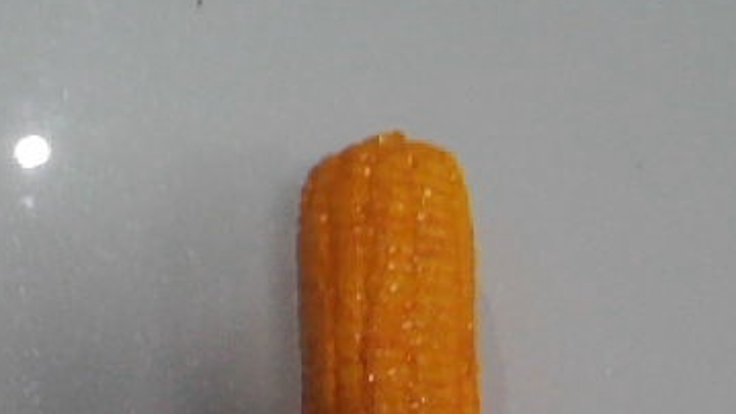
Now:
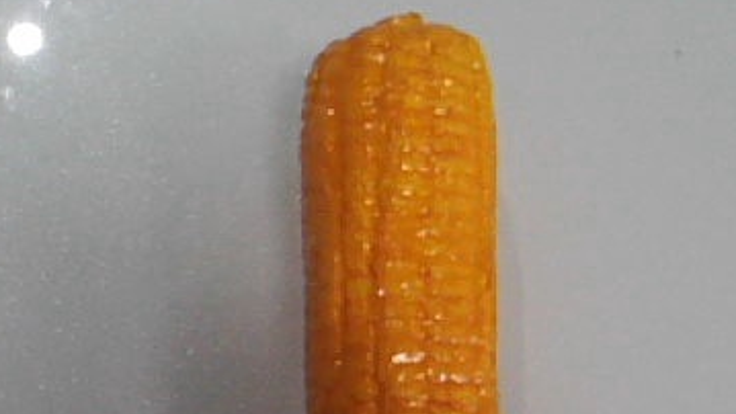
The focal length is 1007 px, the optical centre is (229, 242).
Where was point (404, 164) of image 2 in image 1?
[390, 264]
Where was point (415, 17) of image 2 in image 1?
[398, 135]
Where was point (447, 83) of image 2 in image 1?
[428, 192]
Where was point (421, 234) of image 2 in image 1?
[406, 326]
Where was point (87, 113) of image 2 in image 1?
[101, 219]
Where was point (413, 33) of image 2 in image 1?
[396, 150]
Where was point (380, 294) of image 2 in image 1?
[370, 379]
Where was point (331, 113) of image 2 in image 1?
[324, 219]
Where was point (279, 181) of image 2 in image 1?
[277, 281]
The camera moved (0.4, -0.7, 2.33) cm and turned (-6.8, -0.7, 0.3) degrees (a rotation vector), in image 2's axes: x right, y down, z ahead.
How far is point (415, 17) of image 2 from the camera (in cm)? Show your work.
In image 1: (398, 135)
Lens distortion: small
Corrected for the turn = (398, 135) rotated by (6.8, 0.7, -0.3) degrees = (413, 11)
Disparity in y = 11 - 17 = -6 px, too small to triangulate
Estimated depth ~ 23.3 cm
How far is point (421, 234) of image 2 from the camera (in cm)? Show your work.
In image 1: (406, 326)
Lens distortion: small
Corrected for the turn = (406, 326) rotated by (6.8, 0.7, -0.3) degrees = (418, 205)
Disparity in y = 205 - 234 = -29 px
Pixels from centre = 205 - 242 = -37 px
Depth = (focal length * move down - pixels from centre * move ahead) / disparity = (1007 * (-0.7) - (-37) * 2.33) / (-29) = (-704.9 - (-86.21)) / (-29) = -618.69 / (-29) = 21.3 cm
